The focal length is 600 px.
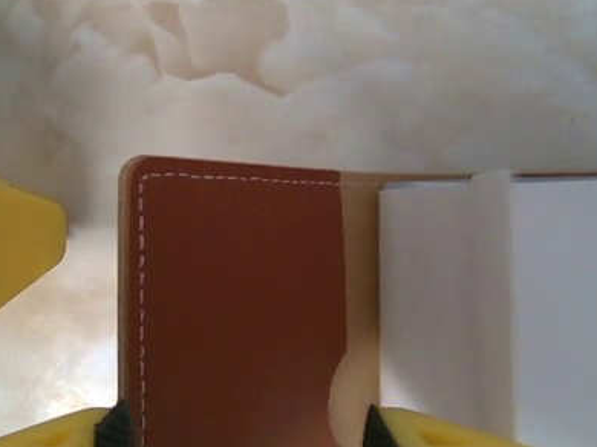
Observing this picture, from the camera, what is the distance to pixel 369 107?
0.16 meters

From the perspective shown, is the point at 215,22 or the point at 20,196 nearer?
the point at 20,196

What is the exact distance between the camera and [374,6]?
6.11 inches

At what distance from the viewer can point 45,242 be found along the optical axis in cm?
14.5

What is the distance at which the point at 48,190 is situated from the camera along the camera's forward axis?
169 mm

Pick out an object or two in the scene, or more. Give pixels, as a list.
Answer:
- card holder [241,343]

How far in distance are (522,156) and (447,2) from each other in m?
0.04

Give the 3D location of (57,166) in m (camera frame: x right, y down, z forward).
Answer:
(-0.070, -0.017, 0.168)

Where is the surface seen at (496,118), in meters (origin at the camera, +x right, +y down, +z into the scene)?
(0.048, -0.026, 0.152)

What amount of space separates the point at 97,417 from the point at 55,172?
0.10 meters

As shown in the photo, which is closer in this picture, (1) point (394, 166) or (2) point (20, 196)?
(2) point (20, 196)

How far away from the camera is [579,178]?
0.490 feet

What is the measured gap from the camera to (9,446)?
2.90 inches

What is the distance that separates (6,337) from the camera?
0.17 metres

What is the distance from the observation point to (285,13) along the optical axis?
0.519 ft

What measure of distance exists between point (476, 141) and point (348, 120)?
1.26 inches

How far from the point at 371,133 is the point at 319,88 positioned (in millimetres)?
18
